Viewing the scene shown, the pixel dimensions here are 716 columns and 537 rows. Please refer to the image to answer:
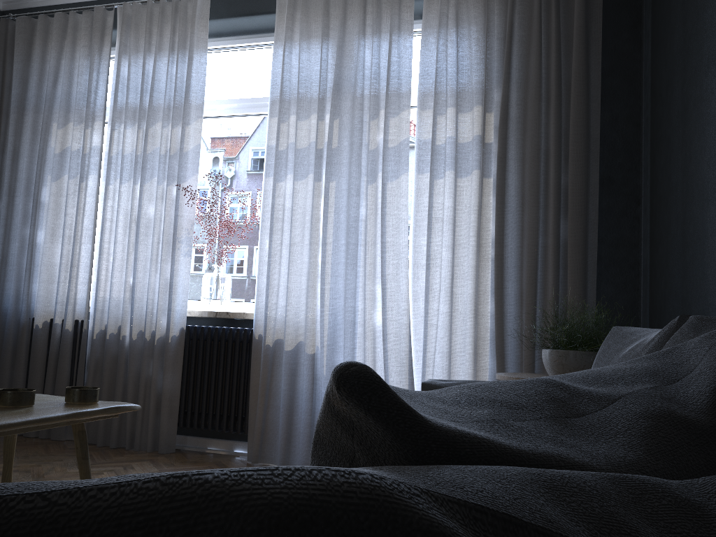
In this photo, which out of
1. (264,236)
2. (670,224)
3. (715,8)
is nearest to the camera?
(715,8)

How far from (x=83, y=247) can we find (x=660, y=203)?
330 centimetres

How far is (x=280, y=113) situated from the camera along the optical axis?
3.57 metres

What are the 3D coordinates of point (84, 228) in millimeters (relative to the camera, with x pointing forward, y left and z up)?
(3934, 1737, 314)

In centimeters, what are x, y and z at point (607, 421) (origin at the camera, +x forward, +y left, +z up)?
(50, -20, -12)

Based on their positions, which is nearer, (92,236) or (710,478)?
(710,478)

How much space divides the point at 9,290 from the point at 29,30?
1763 millimetres

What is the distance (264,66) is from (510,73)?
1.70 metres

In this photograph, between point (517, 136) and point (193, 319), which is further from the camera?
point (193, 319)

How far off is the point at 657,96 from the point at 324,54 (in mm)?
1764

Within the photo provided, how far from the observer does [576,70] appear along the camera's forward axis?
10.3ft

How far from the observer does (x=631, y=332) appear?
5.43 ft

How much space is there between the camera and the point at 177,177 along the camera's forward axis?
3.71m

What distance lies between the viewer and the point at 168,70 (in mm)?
3798

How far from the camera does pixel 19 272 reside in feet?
13.1

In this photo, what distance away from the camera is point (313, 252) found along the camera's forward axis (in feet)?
11.2

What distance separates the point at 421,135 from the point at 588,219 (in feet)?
3.20

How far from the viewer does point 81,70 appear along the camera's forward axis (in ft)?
13.2

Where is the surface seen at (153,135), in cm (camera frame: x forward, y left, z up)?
(382, 126, 88)

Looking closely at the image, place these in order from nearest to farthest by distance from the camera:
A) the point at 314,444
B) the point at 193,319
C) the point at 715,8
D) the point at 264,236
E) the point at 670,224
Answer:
1. the point at 314,444
2. the point at 715,8
3. the point at 670,224
4. the point at 264,236
5. the point at 193,319

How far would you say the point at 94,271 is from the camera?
3833mm

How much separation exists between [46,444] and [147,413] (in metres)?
0.64

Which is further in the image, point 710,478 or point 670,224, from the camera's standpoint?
point 670,224
